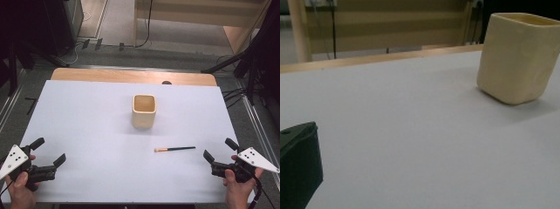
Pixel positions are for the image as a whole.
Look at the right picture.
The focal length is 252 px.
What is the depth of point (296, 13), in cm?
148.4
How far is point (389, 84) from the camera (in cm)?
39.2
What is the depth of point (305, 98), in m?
0.331
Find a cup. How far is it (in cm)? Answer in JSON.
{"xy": [522, 54], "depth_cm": 31.4}
